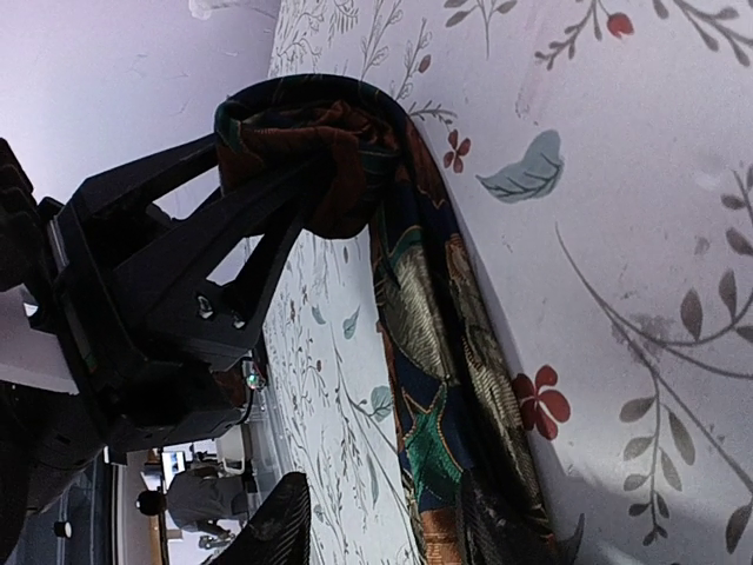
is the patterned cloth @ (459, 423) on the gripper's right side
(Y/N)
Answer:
Y
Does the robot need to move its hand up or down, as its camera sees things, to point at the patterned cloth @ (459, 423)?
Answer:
up
